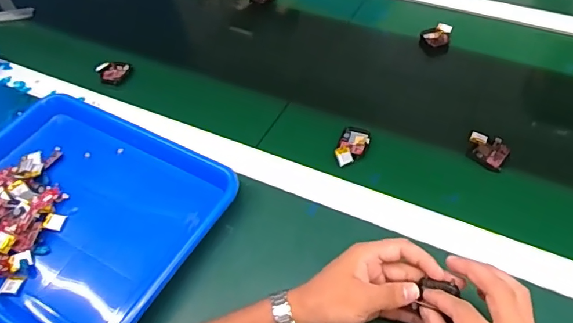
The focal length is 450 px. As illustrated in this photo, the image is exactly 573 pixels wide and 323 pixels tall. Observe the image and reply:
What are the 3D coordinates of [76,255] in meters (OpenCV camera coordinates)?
(-0.226, 0.102, 0.519)

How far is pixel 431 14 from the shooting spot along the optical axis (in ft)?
2.683

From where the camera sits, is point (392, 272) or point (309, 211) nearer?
point (392, 272)

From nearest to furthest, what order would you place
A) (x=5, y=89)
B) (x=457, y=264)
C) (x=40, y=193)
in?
1. (x=457, y=264)
2. (x=40, y=193)
3. (x=5, y=89)

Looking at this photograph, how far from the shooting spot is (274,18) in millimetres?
1404

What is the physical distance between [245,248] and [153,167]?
6.40 inches

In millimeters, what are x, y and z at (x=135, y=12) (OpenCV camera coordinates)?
(-450, -450, 1399)

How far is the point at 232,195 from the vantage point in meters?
0.514

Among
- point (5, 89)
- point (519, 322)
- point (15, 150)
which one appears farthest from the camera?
point (5, 89)

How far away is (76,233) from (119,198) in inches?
2.24

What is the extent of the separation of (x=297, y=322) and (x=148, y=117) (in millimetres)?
491

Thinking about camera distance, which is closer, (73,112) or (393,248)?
(393,248)

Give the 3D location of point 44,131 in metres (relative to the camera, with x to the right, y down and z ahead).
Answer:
(-0.320, -0.041, 0.636)

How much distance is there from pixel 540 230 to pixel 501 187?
70mm

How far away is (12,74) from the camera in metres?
0.729

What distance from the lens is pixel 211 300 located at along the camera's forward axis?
490 mm

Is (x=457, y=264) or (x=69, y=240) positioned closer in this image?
(x=457, y=264)

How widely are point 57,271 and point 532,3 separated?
0.875 metres

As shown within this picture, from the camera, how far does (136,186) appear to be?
0.569 metres

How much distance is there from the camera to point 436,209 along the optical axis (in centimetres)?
58.3

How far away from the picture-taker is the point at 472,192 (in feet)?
1.903

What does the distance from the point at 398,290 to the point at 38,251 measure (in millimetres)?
388

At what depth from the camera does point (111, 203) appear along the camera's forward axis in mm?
556
